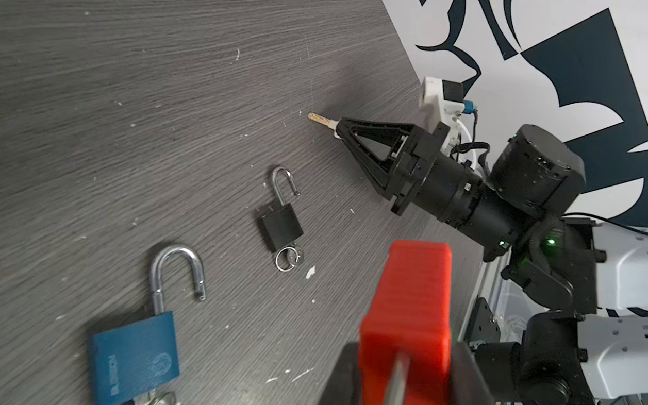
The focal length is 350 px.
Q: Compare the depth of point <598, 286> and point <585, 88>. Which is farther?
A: I'd go with point <585, 88>.
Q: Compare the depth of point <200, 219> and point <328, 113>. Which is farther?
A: I'd go with point <328, 113>.
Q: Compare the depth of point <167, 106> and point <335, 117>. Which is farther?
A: I'd go with point <335, 117>.
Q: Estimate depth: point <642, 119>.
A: The depth is 0.437 m.
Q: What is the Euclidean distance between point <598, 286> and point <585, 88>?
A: approx 0.359 m
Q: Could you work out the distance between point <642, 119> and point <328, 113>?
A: Roughly 0.488 m.
